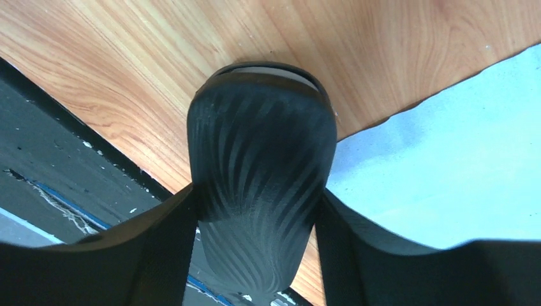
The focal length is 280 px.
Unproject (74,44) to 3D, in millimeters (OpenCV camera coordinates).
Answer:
(-87, -48, 123)

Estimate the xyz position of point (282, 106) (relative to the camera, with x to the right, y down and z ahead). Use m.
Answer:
(0.005, -0.016, 0.100)

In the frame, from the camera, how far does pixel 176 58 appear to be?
122mm

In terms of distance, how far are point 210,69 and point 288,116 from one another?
47 mm

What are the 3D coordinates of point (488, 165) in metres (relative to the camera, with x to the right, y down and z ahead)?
(0.113, 0.007, 0.139)

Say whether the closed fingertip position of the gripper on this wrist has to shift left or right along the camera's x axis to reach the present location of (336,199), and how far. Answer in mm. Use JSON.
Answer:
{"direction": "right", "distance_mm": 35}

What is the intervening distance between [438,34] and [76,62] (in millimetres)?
158

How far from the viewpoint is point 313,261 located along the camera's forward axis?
213mm

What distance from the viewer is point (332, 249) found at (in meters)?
0.10

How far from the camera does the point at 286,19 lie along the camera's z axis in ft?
0.35

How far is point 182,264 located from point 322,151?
0.07 m

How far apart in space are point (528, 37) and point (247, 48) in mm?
106

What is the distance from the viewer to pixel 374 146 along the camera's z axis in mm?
139

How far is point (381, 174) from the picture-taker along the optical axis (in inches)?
5.94

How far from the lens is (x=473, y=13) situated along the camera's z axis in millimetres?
99

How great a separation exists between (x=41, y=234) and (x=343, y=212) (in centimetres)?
26.1

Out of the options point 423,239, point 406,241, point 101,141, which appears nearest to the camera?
point 406,241

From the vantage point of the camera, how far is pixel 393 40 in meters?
0.11

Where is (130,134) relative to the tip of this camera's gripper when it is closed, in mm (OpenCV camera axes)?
(-71, -29, 4)

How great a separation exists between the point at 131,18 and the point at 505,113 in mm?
167

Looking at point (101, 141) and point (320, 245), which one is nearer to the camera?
point (320, 245)

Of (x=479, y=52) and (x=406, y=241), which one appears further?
(x=479, y=52)

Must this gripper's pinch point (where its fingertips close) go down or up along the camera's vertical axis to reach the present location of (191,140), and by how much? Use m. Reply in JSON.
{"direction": "up", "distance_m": 0.024}

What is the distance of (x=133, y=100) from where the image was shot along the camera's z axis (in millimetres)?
138

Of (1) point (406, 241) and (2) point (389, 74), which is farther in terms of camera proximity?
(2) point (389, 74)

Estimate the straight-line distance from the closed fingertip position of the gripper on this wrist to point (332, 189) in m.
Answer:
0.05

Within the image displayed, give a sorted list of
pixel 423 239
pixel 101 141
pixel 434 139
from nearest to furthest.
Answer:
pixel 434 139 → pixel 101 141 → pixel 423 239
